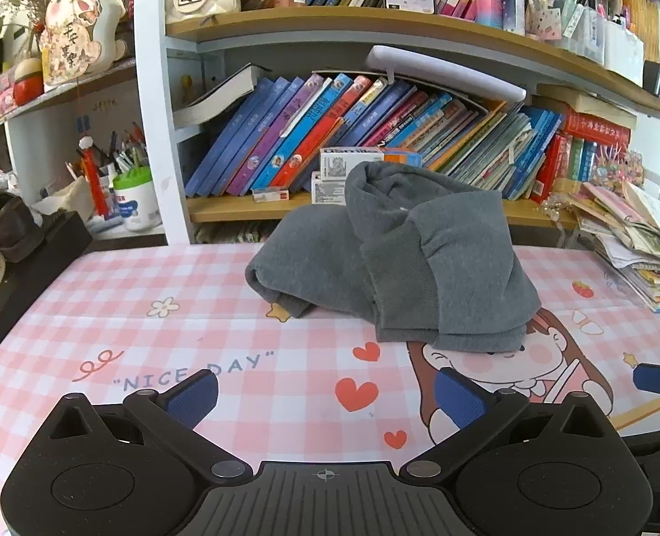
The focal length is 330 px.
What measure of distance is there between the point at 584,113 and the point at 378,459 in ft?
2.166

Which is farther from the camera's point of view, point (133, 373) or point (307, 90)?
point (307, 90)

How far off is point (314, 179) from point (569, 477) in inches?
17.73

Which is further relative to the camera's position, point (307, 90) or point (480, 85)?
point (307, 90)

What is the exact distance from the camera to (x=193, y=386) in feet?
0.348

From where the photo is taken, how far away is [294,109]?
45.1 centimetres

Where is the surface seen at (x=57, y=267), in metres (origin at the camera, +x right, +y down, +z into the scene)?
(-0.442, -0.011, 0.414)

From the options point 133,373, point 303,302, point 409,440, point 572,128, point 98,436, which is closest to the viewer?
point 98,436

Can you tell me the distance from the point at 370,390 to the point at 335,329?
2.97 inches

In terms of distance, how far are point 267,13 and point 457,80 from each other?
0.818 feet

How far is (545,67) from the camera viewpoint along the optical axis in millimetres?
411

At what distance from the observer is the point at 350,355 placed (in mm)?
279

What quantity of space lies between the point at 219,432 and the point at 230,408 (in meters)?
0.023

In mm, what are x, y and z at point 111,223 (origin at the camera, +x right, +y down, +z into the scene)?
(-382, -85, 497)

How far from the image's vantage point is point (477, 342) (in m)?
0.268

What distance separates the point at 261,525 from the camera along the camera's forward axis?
0.041m

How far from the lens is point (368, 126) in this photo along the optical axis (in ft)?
1.519

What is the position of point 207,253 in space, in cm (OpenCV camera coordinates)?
(-16.5, -2.1, 43.4)

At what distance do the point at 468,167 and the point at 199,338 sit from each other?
1.511 feet

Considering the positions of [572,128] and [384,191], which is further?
[572,128]

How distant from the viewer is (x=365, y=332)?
303 millimetres

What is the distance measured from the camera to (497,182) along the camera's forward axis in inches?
20.11

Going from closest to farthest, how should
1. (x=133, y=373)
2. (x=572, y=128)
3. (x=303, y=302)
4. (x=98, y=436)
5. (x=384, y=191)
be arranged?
(x=98, y=436), (x=133, y=373), (x=303, y=302), (x=384, y=191), (x=572, y=128)
